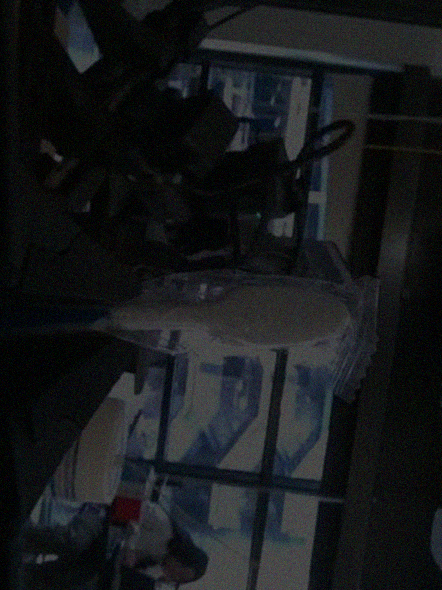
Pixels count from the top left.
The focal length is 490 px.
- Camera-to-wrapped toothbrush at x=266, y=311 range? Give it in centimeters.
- 12cm
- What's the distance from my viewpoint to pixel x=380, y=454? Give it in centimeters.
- 350cm
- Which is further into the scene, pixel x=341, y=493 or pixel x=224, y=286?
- pixel x=341, y=493
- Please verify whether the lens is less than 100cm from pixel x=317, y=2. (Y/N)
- Y
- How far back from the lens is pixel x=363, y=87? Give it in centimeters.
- 351cm
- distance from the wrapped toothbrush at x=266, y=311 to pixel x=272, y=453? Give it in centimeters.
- 380cm
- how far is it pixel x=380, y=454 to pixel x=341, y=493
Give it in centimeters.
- 43cm
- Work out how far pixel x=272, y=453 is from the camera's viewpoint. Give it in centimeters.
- 371cm
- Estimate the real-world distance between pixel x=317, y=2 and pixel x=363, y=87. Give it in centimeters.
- 328cm
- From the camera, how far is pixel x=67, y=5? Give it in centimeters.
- 69cm
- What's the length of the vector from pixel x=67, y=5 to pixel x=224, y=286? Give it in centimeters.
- 75cm
